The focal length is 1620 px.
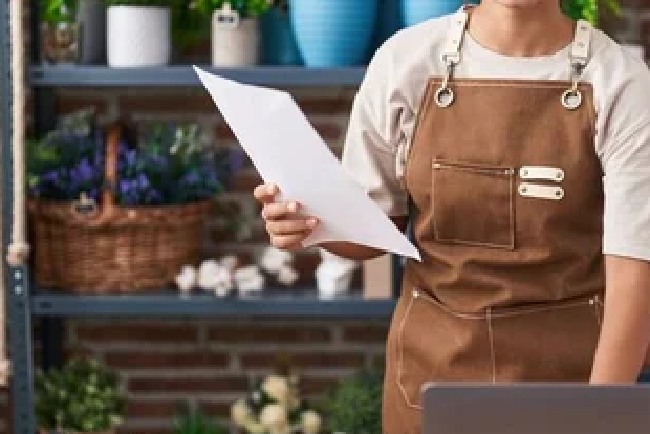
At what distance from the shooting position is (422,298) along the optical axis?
2538 millimetres

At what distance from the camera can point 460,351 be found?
2472 millimetres

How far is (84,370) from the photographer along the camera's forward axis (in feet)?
12.7

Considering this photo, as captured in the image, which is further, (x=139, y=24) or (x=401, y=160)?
(x=139, y=24)

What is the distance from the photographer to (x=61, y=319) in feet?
13.5

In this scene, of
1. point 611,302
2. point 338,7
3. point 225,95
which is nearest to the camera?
point 225,95

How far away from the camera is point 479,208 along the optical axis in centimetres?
244

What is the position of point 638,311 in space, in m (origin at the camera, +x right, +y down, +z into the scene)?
(0.45, 0.13, 2.29)

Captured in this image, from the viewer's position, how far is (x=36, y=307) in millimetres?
3714

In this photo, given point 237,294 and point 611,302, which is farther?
point 237,294

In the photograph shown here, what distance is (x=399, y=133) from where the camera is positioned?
8.21ft

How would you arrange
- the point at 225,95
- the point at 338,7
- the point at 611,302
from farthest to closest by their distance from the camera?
1. the point at 338,7
2. the point at 611,302
3. the point at 225,95

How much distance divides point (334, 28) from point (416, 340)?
4.09 feet

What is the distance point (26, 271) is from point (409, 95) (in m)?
1.49

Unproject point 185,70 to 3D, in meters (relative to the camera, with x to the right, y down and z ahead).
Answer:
(-0.31, -0.33, 3.63)

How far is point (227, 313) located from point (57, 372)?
1.49 feet

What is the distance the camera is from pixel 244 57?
145 inches

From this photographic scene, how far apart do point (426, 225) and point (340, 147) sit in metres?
1.61

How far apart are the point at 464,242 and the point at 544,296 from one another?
0.15 m

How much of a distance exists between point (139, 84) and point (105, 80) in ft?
0.28

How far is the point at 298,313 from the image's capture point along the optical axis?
3.73m

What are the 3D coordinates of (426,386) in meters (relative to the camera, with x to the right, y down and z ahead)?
(0.10, 0.17, 1.62)

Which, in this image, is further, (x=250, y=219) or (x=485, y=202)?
(x=250, y=219)
